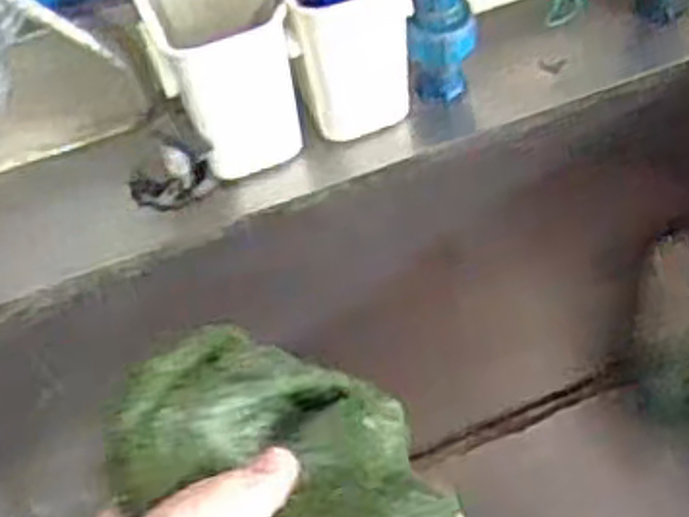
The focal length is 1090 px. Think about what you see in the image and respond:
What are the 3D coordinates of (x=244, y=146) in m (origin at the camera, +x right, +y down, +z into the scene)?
(-0.057, -0.067, 0.654)

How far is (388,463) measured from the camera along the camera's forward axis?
14.65 inches

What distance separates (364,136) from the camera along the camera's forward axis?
0.688 meters

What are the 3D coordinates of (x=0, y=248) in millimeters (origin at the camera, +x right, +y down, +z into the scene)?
(-200, -7, 672)

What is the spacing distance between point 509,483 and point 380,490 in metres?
0.661

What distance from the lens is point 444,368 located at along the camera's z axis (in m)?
1.013

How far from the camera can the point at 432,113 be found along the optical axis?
0.695 metres

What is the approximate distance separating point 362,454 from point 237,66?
0.300 metres

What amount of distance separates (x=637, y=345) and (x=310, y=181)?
390 millimetres

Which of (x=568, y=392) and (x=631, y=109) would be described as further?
(x=568, y=392)

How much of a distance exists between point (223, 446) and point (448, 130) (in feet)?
1.268

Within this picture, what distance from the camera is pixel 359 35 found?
0.626 meters

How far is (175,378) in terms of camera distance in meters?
0.387

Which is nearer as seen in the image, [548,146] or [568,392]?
[548,146]

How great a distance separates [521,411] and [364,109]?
431mm

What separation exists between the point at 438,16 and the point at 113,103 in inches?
8.72

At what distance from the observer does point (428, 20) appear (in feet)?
2.112

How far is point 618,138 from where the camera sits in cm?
82.4

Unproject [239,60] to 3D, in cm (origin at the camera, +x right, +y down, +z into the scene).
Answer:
(-5.6, -10.9, 60.6)

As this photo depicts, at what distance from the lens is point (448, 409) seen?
3.349 ft
